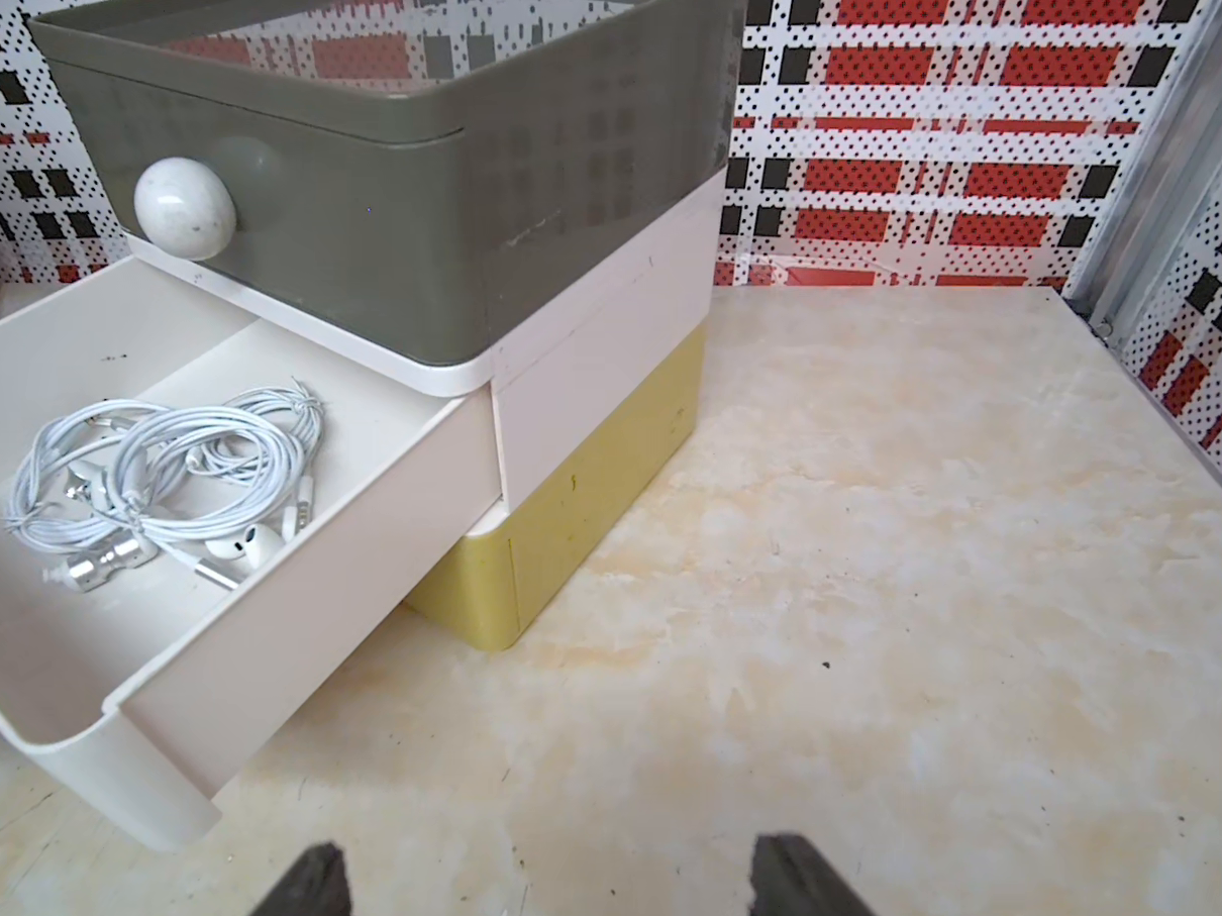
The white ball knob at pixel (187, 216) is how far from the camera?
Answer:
21.2 centimeters
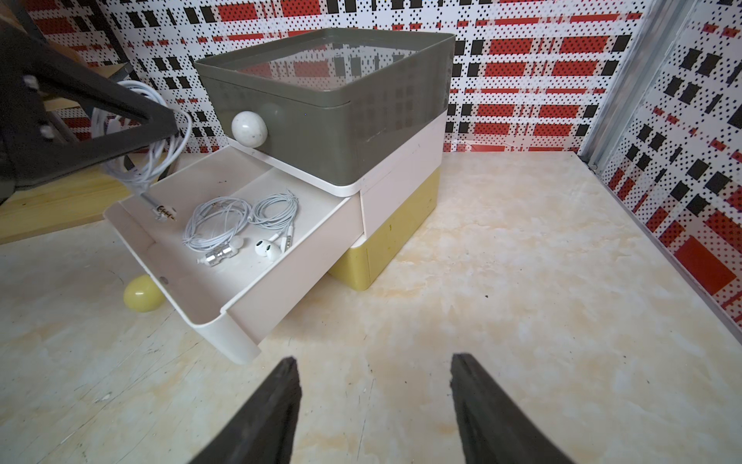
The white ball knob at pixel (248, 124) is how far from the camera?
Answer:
22.3 centimeters
